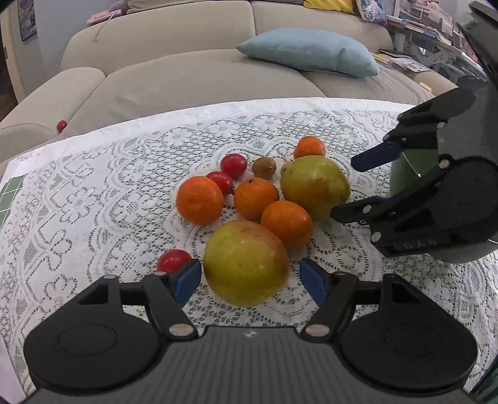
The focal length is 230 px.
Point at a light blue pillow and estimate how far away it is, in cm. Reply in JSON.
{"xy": [311, 51], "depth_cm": 57.3}
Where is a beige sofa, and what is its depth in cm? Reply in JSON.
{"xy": [193, 71], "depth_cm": 57.7}
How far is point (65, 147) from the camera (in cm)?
34.8
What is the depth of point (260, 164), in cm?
27.0
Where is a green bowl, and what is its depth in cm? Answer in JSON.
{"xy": [405, 173], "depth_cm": 18.7}
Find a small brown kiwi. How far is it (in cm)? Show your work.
Position in the image: (264, 167)
Endpoints: (252, 164), (276, 170)
Size in the image = sqrt((276 - 252)^2 + (170 - 164)^2) = 25 px
True size ≈ 2.9 cm
Distance = focal length * true size / size in the image = 230 * 2.9 / 25 = 26.7 cm
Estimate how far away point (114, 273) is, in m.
0.19
